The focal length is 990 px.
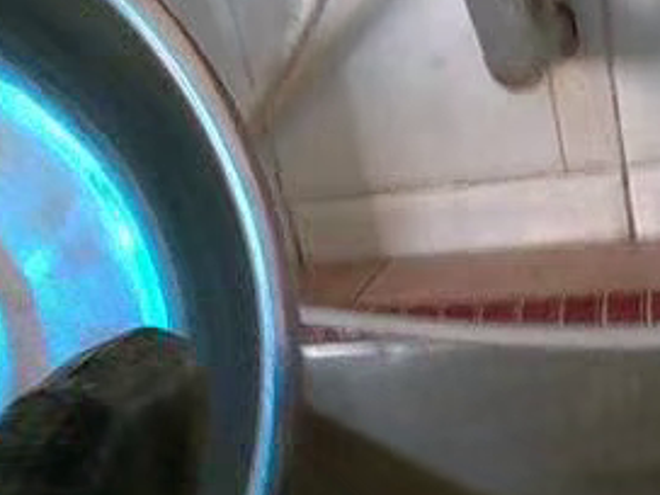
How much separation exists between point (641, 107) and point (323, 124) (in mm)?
166

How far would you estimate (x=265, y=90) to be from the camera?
1.721 feet

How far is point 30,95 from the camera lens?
0.520 ft

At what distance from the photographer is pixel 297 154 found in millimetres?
543

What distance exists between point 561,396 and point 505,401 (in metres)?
0.027

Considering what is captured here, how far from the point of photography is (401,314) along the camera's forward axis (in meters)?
0.469

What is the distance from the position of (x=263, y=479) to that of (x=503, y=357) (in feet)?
1.040

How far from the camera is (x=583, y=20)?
17.82 inches

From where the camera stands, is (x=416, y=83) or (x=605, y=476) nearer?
(x=605, y=476)

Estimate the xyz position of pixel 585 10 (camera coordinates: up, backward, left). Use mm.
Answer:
(108, -450, -118)

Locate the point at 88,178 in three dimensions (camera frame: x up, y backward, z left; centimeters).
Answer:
(1.1, -15.9, 3.8)

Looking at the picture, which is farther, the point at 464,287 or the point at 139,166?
the point at 464,287

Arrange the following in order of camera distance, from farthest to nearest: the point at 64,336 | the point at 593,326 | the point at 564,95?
the point at 564,95, the point at 593,326, the point at 64,336

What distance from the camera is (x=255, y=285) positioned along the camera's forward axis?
136mm

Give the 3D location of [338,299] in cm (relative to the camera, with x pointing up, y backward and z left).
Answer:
(-2.7, -50.6, -0.5)

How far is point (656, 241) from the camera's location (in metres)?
0.468

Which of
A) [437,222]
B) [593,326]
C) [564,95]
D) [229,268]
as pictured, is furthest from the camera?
[437,222]

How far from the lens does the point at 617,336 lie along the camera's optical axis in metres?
0.402

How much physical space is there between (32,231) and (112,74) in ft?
0.106

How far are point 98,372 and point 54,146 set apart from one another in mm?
84

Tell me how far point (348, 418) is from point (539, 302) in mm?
113

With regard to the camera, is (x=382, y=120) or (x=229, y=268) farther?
(x=382, y=120)

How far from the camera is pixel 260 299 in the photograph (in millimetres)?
135
